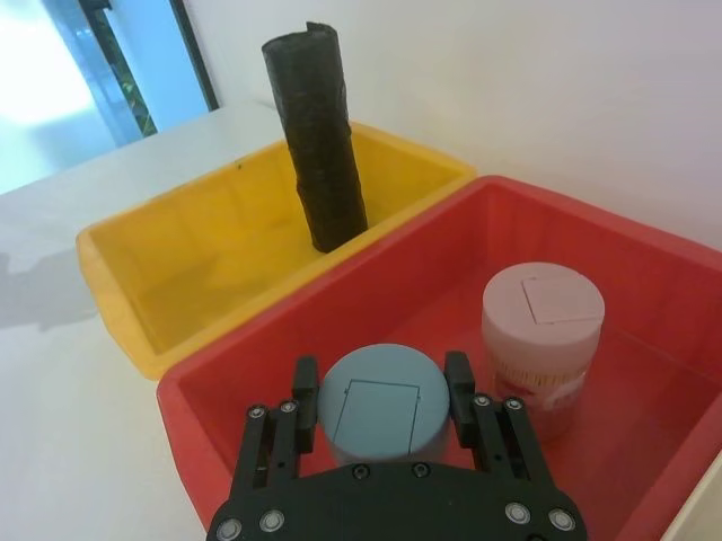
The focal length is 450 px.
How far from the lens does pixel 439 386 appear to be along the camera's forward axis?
170mm

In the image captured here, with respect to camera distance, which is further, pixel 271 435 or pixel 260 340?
pixel 260 340

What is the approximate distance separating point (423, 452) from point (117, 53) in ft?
4.537

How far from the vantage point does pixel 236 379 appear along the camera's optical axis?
222mm

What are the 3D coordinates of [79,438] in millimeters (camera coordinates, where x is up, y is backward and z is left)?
(-104, -272, 175)

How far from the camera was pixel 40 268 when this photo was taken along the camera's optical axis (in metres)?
0.410

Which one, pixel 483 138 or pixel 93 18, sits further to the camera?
pixel 93 18

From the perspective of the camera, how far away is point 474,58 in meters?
0.340

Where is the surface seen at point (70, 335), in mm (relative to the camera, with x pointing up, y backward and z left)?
(-50, -338, 225)

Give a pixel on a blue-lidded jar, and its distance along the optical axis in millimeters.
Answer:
(369, 405), 164 millimeters

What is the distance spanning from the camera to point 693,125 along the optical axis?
252 millimetres

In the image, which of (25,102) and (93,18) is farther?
(25,102)

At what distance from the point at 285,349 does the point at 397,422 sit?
91 mm

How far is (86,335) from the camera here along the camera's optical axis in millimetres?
335

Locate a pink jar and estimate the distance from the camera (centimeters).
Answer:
[543, 337], 17.6 centimeters

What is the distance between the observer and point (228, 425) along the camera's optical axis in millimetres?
226

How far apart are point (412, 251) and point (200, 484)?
6.52 inches

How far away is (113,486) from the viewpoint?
0.247 meters

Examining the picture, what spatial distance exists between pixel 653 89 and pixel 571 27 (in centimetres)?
6.4
